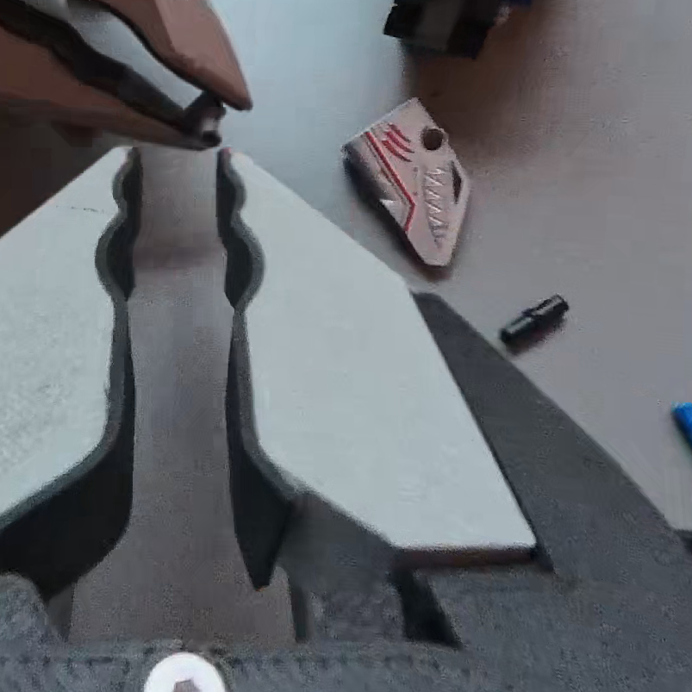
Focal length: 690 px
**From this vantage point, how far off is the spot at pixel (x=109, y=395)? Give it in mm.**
Roughly 77 mm

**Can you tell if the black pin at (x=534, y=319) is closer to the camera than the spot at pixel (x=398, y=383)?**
No

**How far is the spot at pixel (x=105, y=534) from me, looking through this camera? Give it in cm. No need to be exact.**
Roughly 7 cm

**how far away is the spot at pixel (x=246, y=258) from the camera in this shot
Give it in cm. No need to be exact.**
Roughly 11 cm

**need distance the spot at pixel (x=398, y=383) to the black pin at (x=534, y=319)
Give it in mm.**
Roughly 100 mm

